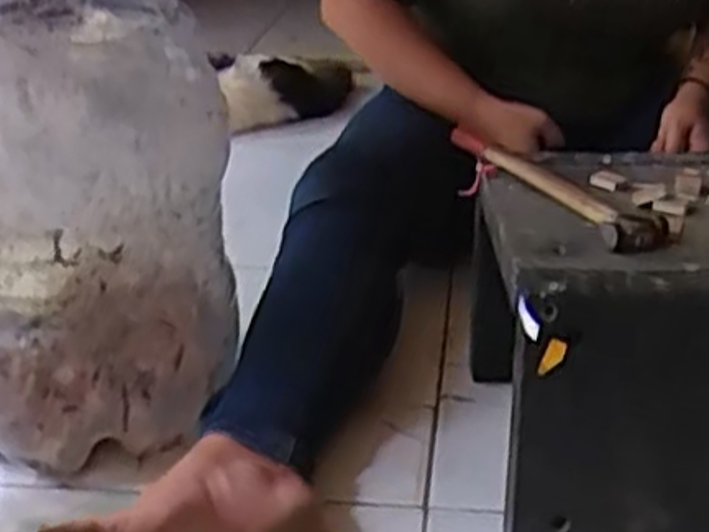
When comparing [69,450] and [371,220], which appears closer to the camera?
[69,450]

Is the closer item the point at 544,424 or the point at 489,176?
the point at 544,424

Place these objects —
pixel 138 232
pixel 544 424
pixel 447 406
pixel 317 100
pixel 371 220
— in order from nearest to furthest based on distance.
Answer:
pixel 544 424
pixel 138 232
pixel 447 406
pixel 371 220
pixel 317 100

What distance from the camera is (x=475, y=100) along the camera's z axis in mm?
1101

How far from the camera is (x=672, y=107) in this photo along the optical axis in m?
1.044

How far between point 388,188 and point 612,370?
0.431m

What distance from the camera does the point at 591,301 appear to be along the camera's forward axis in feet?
2.188

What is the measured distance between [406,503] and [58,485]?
258mm

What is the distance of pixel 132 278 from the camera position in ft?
2.563

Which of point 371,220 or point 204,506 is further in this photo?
point 371,220

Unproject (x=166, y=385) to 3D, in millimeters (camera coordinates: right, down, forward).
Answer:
(-140, 89, 837)

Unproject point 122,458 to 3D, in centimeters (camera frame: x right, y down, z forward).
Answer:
(-17.5, 14.6, 84.6)

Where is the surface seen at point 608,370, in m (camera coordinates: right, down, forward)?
(0.161, 0.066, 0.686)

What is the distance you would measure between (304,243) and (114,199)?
0.289m

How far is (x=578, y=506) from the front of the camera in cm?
71.7

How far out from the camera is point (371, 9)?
3.713 feet

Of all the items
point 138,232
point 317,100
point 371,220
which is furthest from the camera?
point 317,100

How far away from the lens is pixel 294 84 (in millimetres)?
1634

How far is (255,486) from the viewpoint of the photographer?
736 mm

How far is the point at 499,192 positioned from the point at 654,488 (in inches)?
9.81

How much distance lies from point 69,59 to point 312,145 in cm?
62.4

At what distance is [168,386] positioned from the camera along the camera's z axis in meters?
0.840

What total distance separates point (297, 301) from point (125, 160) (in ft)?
0.875
